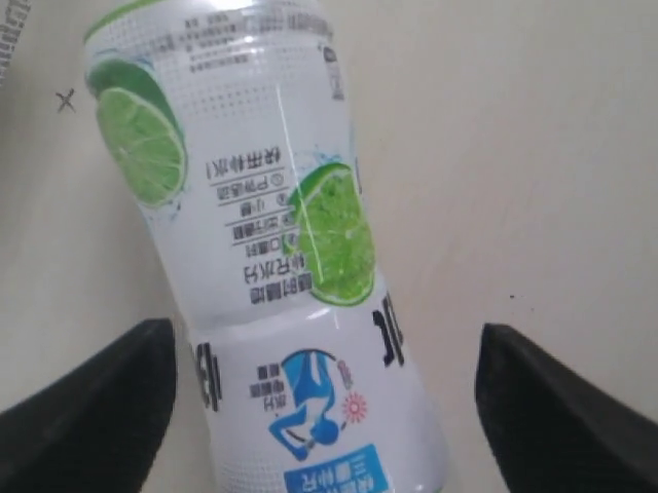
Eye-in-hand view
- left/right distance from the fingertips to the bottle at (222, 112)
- 2.6 cm left
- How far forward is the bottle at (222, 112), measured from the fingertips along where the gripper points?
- roughly 1.8 cm
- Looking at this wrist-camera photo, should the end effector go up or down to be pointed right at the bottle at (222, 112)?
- up
